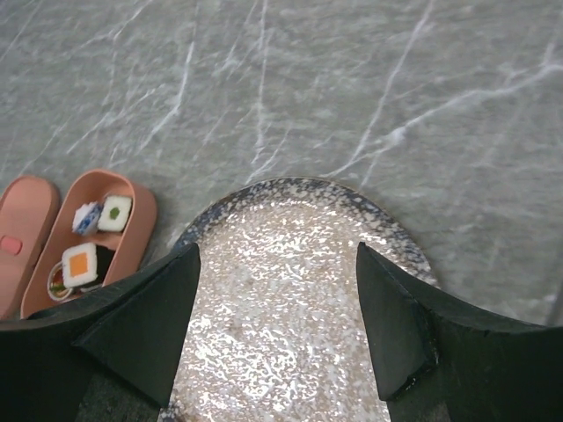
[INFO] the speckled plate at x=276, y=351 offset from fingertips along pointing direction (mm): 17
